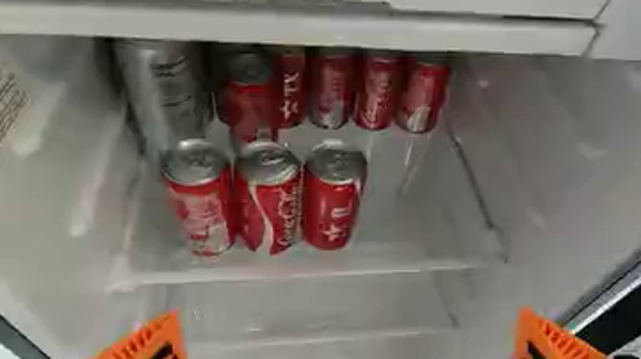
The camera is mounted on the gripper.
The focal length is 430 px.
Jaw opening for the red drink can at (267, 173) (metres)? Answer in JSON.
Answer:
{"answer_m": 0.054}
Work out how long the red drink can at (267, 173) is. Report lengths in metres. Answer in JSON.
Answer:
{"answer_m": 0.107}
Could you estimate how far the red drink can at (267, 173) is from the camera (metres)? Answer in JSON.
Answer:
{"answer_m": 0.358}
